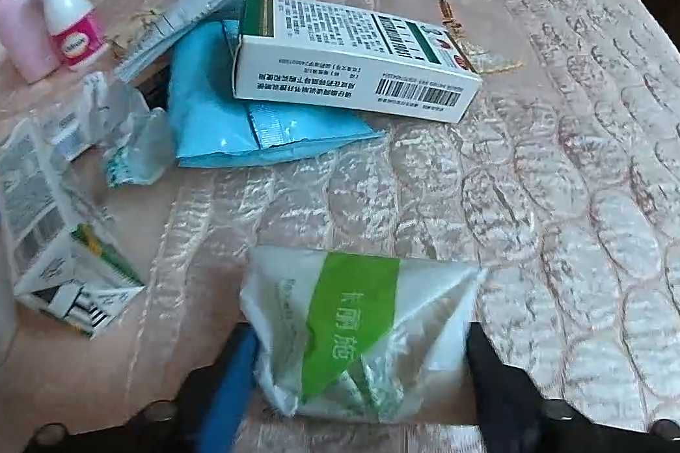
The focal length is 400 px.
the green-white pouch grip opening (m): 0.057
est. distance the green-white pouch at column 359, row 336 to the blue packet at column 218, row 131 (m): 0.096
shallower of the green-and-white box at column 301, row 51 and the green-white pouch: green-white pouch
